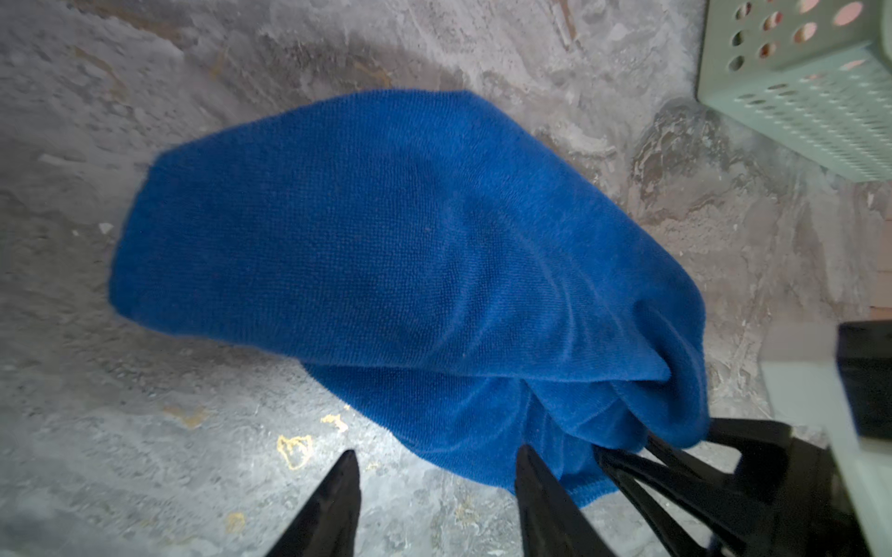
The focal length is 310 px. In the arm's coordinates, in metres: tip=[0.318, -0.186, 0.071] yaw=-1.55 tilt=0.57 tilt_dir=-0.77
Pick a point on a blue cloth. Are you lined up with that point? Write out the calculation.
Blue cloth: pixel (373, 235)
Where the gripper would land: (397, 414)
Gap right in the picture ≈ -0.010 m
Gap up in the picture ≈ 0.067 m
Picture right, in the arm's axes = (cos(yaw), sin(yaw)) = (cos(-1.55), sin(-1.55)) = (0.021, -1.000)
Picture up, in the arm's axes = (-sin(yaw), cos(yaw)) = (1.000, 0.021)
Move = gap right × picture right + gap up × picture up = -0.010 × (0.021, -1.000) + 0.067 × (1.000, 0.021) = (0.067, 0.011) m
Goal = tip + move = (0.318, -0.186) + (0.067, 0.011) = (0.385, -0.175) m
Length of the move = √(0.067² + 0.011²) = 0.068 m
Lined up (within 0.02 m)? 0.068 ≥ 0.02, so no
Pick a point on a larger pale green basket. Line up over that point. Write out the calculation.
Larger pale green basket: pixel (794, 72)
Where the gripper would land: (397, 414)
Gap right in the picture ≈ 0.226 m
Gap up in the picture ≈ 0.158 m
Picture right, in the arm's axes = (cos(yaw), sin(yaw)) = (cos(-1.55), sin(-1.55)) = (0.021, -1.000)
Picture up, in the arm's axes = (-sin(yaw), cos(yaw)) = (1.000, 0.021)
Move = gap right × picture right + gap up × picture up = 0.226 × (0.021, -1.000) + 0.158 × (1.000, 0.021) = (0.163, -0.223) m
Goal = tip + move = (0.318, -0.186) + (0.163, -0.223) = (0.481, -0.409) m
Length of the move = √(0.163² + (-0.223)²) = 0.276 m
Lined up to begin with (within 0.02 m)? 0.276 ≥ 0.02, so no
